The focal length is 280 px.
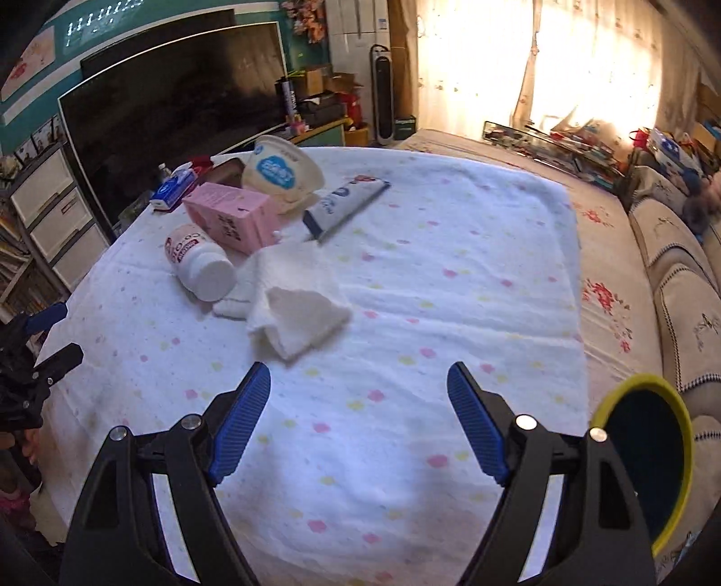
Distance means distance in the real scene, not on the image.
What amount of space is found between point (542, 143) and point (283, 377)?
2474 mm

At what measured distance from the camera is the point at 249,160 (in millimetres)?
246

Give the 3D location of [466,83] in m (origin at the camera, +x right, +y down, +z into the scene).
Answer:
(0.970, -1.895, 1.793)

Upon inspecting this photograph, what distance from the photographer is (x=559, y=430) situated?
0.127 m

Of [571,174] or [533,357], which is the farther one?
[571,174]

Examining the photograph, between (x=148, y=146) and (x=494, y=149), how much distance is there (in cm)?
232.9

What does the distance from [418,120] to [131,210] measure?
251.3 cm

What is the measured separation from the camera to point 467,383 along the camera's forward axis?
9.4 cm

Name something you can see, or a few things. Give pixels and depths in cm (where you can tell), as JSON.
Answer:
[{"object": "yellow-rimmed bin", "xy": [644, 455]}, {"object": "floral mattress", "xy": [604, 280]}, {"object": "tube", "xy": [345, 201], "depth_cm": 25.3}, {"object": "folded white cloth", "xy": [297, 311], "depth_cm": 17.5}, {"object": "sofa", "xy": [676, 280]}]

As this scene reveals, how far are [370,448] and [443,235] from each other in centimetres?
19.3

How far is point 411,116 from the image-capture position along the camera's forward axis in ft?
7.293

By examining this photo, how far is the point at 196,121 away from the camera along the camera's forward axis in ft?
3.893

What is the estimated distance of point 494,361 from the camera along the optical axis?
0.165 metres

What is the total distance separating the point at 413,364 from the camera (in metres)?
0.170

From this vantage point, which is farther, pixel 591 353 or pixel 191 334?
pixel 591 353

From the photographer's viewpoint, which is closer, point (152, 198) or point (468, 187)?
point (468, 187)

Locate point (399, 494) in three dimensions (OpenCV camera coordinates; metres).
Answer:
(0.023, 0.107, 0.120)

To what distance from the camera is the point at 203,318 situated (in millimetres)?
206
